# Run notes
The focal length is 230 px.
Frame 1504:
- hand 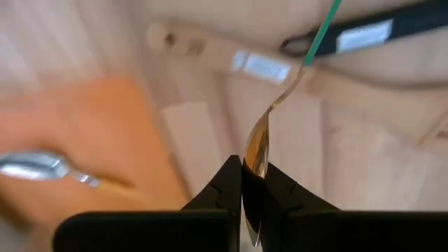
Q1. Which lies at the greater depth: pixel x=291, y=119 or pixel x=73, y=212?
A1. pixel x=73, y=212

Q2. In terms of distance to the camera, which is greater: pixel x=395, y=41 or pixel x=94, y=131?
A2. pixel x=94, y=131

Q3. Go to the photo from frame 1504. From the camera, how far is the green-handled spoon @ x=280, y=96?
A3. 0.182 meters

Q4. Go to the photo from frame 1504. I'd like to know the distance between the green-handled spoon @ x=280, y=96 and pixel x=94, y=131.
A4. 0.174 meters

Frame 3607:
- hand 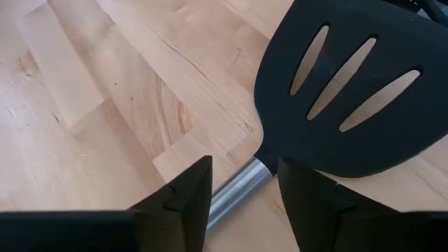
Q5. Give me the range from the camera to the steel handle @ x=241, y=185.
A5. 0.143 meters

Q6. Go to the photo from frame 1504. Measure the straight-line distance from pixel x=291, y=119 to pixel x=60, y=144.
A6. 0.227 meters

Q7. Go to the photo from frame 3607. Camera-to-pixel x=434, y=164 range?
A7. 0.139 meters

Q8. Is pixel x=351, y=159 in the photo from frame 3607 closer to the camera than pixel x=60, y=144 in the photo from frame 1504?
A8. yes

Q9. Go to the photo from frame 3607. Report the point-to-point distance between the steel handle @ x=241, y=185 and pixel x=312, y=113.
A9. 0.072 meters

